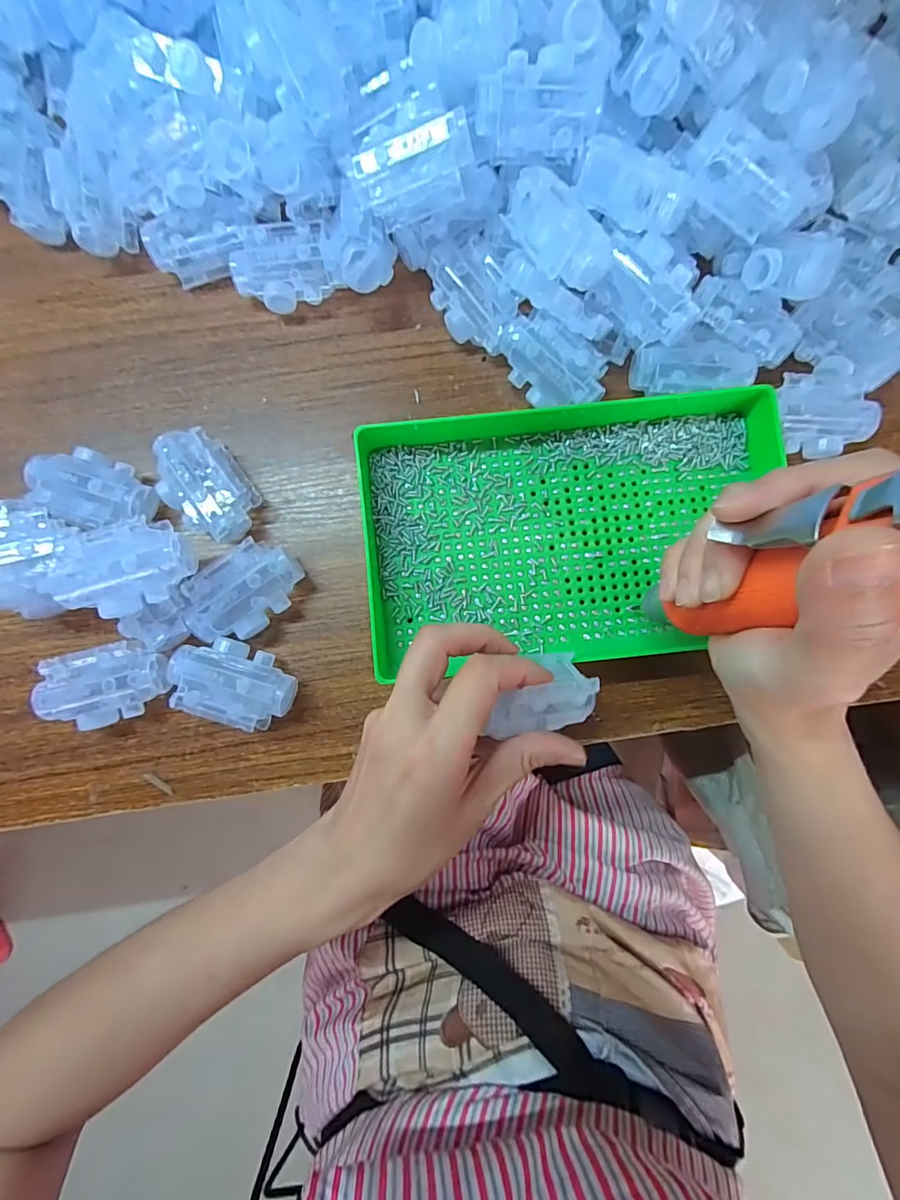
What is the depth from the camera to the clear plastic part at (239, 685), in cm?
28.5
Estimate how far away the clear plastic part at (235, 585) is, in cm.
29.1
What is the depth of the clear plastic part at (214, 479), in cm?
29.7
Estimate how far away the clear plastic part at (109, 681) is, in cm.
28.3
